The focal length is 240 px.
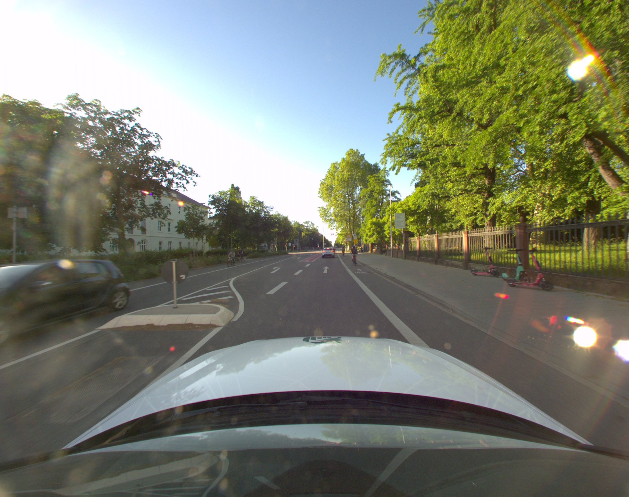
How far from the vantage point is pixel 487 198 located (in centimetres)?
1567

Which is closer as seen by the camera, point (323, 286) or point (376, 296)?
point (376, 296)

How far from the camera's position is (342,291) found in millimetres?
8241

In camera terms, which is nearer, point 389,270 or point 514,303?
point 514,303

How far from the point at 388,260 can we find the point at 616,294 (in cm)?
1733

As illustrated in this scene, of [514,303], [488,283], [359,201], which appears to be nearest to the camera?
[514,303]

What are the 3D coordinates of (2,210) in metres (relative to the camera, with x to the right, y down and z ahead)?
(-21.09, -2.42, 15.69)

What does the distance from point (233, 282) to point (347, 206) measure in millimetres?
57151

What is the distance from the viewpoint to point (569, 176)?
12384mm

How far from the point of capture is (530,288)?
7.11 meters

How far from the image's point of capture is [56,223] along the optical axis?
1646 cm

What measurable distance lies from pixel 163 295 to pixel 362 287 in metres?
7.23

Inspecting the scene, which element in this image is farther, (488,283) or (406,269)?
(406,269)

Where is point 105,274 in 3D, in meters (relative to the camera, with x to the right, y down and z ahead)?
(-5.45, 0.69, 6.01)

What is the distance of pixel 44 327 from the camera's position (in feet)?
15.0

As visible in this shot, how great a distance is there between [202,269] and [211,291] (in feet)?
43.0

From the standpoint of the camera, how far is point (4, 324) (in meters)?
4.18

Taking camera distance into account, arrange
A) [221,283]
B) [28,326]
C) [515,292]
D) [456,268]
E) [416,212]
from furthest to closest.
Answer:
[416,212] → [456,268] → [221,283] → [515,292] → [28,326]

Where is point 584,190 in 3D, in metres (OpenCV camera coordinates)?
(12.93, -2.70, 11.45)

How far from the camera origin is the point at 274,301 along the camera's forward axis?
273 inches

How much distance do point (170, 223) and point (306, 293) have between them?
52623 mm

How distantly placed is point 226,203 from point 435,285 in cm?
2628

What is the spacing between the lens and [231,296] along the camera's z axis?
24.9 feet
